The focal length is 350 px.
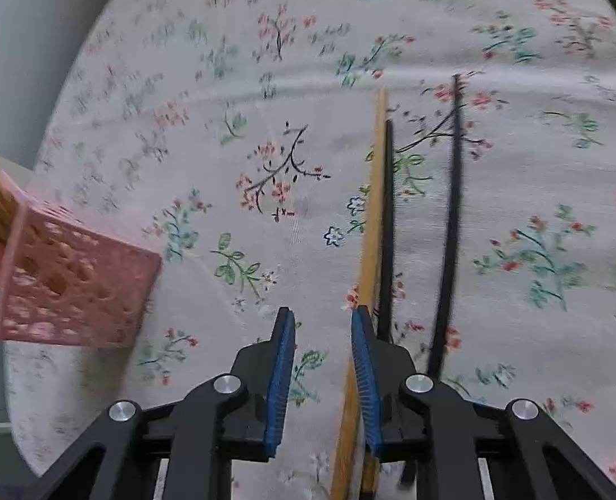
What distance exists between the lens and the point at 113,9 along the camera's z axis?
34.0 centimetres

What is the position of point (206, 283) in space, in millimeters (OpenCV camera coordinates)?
(-57, 19, 188)

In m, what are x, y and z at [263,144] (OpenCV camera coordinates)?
(-0.026, -0.061, 0.192)

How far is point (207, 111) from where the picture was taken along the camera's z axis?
0.218 metres

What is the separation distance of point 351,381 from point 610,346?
119 millimetres

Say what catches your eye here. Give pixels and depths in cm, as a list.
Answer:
- pink holder (71, 296): 15.3 cm
- wooden chopstick (368, 245): 15.6 cm

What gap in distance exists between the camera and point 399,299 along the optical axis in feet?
0.480

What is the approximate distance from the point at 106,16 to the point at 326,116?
430 millimetres

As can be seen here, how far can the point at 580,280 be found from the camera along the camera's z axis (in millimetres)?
114

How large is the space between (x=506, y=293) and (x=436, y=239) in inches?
1.56

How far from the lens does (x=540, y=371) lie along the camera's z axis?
11.5 cm

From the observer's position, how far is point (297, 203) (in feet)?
0.576

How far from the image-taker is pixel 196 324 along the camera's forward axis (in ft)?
0.607

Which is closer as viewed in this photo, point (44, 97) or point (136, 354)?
point (136, 354)

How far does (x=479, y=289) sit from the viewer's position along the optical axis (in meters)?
0.133

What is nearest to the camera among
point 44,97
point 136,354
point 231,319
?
point 231,319

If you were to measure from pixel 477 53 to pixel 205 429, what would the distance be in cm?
20.6

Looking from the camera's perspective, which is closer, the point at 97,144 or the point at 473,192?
the point at 473,192
